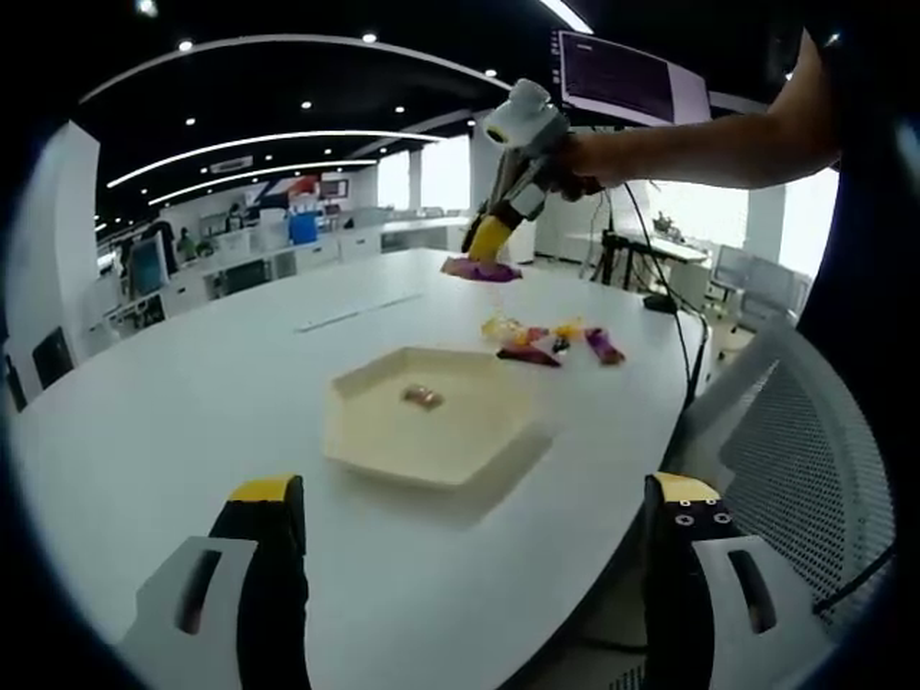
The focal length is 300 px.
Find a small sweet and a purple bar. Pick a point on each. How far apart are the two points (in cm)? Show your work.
Small sweet: pixel (421, 396), depth: about 32.7 cm
Purple bar: pixel (480, 269), depth: about 31.0 cm
Gap across the image: about 14.8 cm
Depth gap = 32.7 - 31.0 = 1.7 cm
Total distance = sqrt(gap across the image^2 + depth gap^2) = sqrt(14.8^2 + 1.7^2) = 14.9 cm
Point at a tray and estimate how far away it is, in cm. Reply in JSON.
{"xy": [436, 431], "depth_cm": 28.6}
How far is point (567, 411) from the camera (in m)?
0.319
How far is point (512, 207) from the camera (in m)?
0.271
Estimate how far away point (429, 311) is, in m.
0.596
